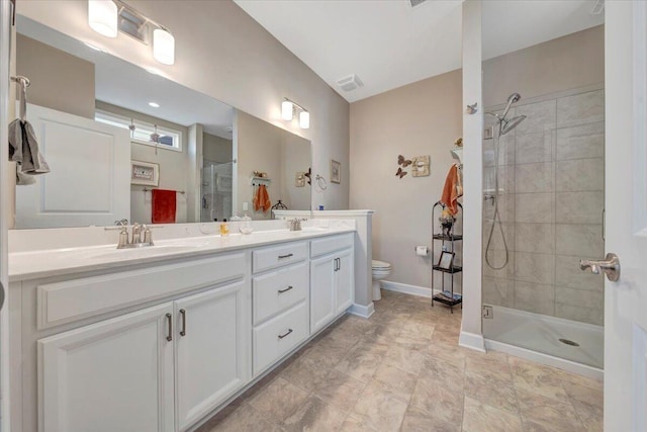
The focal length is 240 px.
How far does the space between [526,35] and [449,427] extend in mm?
3102

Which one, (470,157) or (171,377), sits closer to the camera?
(171,377)

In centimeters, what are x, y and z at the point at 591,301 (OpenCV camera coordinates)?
(223, 71, 195)

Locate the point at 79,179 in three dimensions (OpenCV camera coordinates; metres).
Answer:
(-1.20, -0.18, 1.16)

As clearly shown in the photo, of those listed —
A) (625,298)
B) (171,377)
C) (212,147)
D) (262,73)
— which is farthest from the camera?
(262,73)

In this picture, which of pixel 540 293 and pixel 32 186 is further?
pixel 540 293

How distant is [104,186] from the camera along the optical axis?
123cm

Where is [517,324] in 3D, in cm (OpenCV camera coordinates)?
(168, 94, 204)

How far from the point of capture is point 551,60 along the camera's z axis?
2168 mm

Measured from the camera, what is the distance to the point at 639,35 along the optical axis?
46cm

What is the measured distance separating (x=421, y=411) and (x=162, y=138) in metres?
2.17

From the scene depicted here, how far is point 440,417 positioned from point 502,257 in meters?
1.73

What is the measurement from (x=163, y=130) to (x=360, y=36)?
75.0 inches

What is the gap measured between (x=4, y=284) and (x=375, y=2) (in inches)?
98.5

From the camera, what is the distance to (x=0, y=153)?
37cm

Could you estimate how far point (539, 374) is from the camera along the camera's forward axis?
4.94 feet

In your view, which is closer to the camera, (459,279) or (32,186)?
(32,186)

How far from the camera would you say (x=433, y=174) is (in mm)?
2805

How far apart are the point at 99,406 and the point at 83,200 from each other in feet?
3.01

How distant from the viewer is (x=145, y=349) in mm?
888

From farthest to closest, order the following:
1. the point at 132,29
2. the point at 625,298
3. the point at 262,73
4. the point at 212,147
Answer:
the point at 262,73 > the point at 212,147 > the point at 132,29 > the point at 625,298

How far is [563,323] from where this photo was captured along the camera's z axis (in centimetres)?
203

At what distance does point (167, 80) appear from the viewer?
147cm
